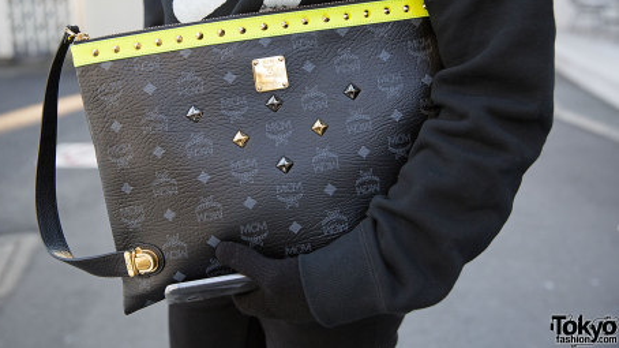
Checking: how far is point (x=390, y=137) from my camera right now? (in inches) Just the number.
32.4
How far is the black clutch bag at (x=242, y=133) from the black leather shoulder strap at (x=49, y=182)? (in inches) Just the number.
8.7
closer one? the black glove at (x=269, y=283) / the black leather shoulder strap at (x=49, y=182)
black glove
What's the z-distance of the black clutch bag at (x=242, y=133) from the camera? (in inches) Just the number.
31.9
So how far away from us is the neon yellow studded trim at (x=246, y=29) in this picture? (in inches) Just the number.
31.7
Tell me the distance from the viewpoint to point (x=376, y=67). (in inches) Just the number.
32.3
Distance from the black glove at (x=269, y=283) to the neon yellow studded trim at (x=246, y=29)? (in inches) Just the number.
8.9
